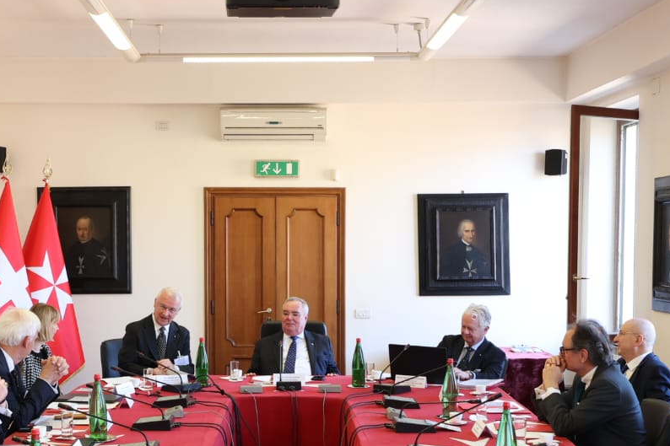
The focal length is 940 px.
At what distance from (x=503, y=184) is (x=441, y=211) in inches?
25.9

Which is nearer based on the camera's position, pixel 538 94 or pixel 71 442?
pixel 71 442

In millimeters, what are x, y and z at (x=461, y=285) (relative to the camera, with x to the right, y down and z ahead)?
(1216, 607, 9068)

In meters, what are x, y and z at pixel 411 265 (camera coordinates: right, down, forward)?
(0.73, 0.41, 9.10)

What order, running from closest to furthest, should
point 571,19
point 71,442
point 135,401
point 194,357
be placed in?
point 71,442, point 135,401, point 571,19, point 194,357

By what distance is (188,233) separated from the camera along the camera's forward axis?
8.95 m

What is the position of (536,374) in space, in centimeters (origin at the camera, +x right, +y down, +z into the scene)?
(173, 131, 808)

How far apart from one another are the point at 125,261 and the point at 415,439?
210 inches

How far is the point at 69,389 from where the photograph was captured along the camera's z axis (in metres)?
8.78

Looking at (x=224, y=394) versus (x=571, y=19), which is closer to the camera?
(x=224, y=394)

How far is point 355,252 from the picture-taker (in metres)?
9.08

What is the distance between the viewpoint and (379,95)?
8843mm

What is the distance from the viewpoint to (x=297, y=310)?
6409 millimetres

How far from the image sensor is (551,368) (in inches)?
193

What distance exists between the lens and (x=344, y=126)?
9122 mm

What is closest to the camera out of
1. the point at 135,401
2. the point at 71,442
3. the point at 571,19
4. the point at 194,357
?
the point at 71,442

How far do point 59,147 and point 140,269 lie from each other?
1.40 m

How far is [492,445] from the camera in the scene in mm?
4088

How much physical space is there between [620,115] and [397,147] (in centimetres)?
213

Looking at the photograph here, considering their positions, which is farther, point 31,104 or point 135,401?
point 31,104

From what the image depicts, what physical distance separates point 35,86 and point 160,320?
3.30m

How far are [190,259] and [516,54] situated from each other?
11.8ft

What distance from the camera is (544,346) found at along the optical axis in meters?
9.10
